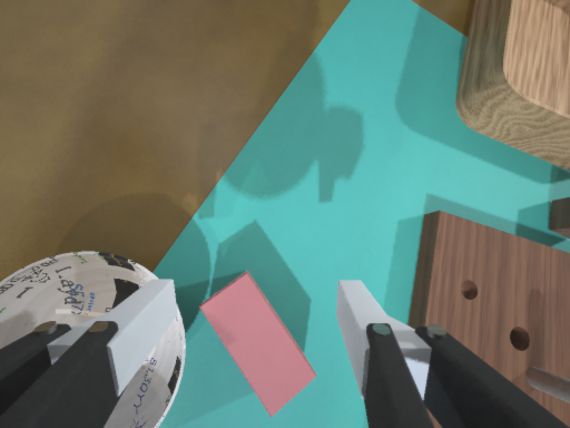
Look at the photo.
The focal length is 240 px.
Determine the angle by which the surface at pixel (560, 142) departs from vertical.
0°
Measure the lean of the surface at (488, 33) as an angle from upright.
0°
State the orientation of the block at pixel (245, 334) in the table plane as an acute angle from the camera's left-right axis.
54°
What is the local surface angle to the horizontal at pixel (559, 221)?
90°
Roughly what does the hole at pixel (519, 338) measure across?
15 millimeters
